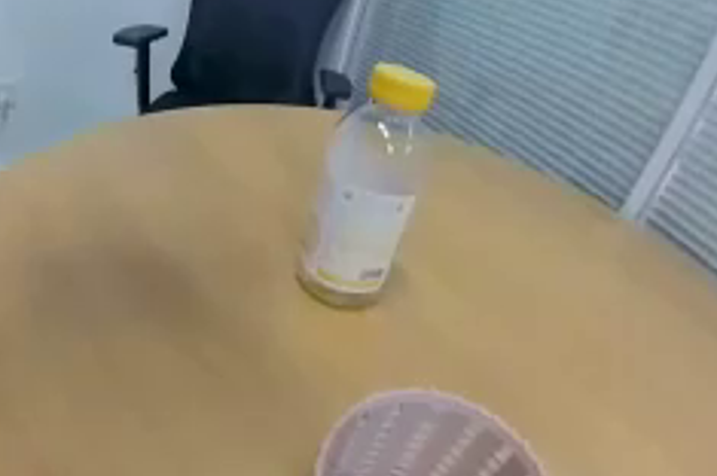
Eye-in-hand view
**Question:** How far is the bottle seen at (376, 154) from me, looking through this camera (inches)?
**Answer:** about 11.4 in

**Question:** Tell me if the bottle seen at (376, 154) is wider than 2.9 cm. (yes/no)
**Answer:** yes

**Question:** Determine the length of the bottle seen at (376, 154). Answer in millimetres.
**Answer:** about 176 mm

